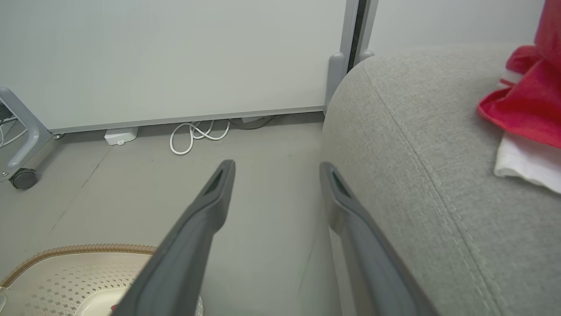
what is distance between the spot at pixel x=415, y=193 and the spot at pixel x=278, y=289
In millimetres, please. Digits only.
353

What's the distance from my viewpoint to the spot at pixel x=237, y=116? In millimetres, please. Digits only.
697

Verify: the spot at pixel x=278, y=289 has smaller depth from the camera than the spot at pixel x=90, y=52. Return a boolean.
True

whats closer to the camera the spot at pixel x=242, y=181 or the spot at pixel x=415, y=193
spot at pixel x=415, y=193

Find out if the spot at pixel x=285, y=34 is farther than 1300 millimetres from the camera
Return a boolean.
False

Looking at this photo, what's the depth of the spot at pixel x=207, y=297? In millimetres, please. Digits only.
401

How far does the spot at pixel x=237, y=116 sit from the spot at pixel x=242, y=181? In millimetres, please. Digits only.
226

